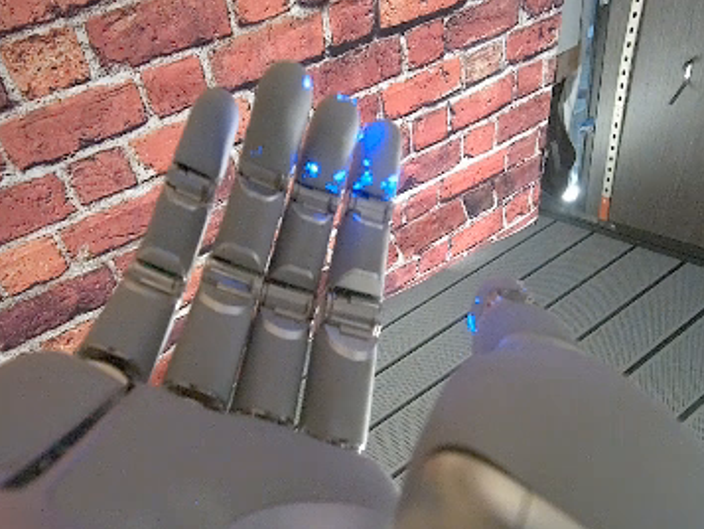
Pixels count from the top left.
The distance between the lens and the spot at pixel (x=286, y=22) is 67.1 centimetres.
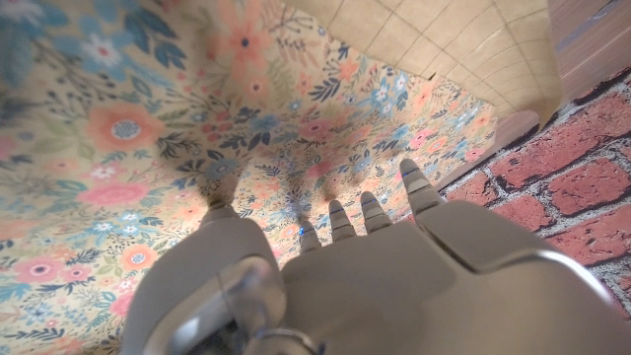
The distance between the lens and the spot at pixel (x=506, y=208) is 41.6 centimetres.
